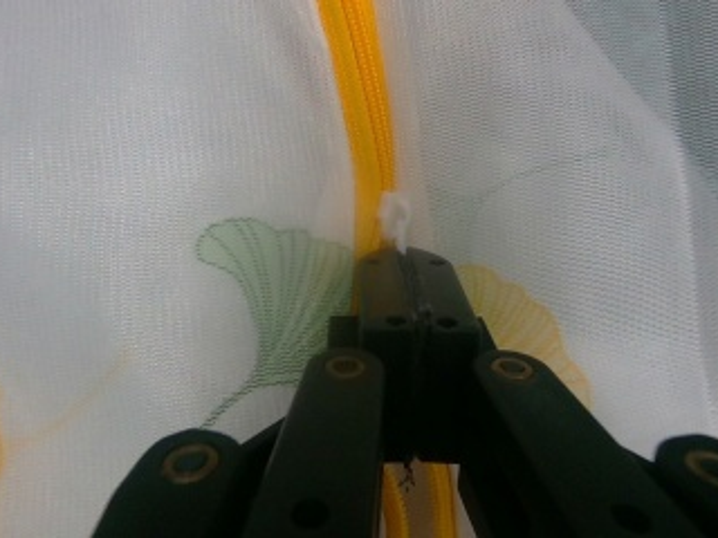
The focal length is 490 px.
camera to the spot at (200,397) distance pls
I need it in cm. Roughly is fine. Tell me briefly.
About 12 centimetres from the camera.

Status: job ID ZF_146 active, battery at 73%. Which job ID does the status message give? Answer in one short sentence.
The job ID is ZF_146.

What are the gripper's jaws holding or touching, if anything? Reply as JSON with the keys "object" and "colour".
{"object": "zipper pull", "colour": "white"}

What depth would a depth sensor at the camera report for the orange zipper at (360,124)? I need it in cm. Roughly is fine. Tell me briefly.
The camera is 10 centimetres from the orange zipper at (360,124).

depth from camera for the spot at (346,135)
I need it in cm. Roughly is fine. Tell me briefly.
10 centimetres or so.

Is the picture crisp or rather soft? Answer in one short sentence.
The picture is rather soft and slightly blurry.

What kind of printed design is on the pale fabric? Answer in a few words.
Fan-shaped leaves with thin stems

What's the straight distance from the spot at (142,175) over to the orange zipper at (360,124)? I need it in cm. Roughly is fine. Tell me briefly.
It comes to 6 centimetres.

